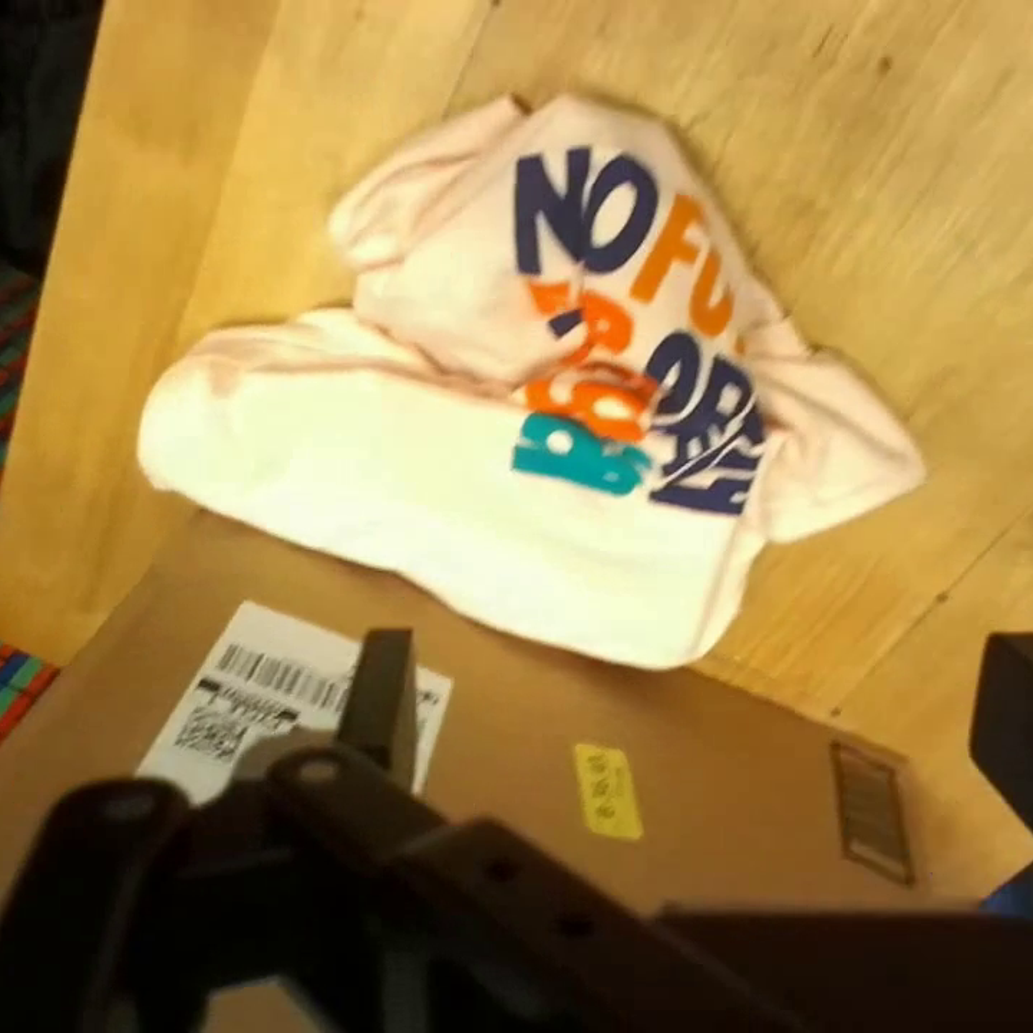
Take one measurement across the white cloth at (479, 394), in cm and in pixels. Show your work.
True span ≈ 26.9 cm
Endpoints: (334, 213), (692, 659)
Apparent span = sqrt((692 - 334)^2 + (659 - 213)^2) = 572 px
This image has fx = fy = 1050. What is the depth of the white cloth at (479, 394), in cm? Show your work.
Depth = focal length * true span / apparent span = 1050 * 26.9 / 572 = 49.4 cm
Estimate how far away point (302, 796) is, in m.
0.110
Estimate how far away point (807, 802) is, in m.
0.531
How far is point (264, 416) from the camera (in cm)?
47.2
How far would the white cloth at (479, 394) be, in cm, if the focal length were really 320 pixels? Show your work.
Depth = focal length * true span / apparent span = 320 * 26.9 / 572 = 15.0 cm
